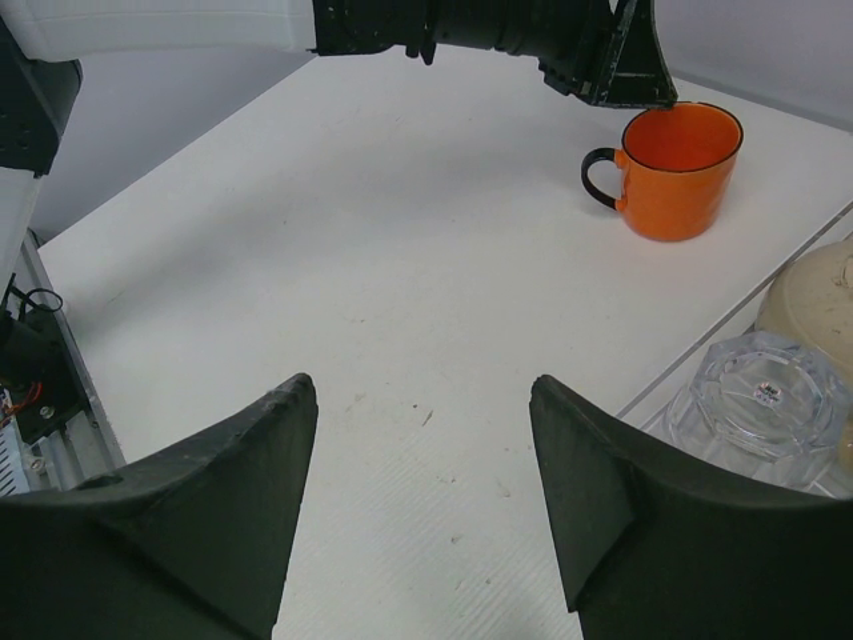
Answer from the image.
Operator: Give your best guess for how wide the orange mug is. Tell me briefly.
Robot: Something like 3.5 in.
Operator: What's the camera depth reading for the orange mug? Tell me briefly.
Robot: It's roughly 18.0 in from the lens.
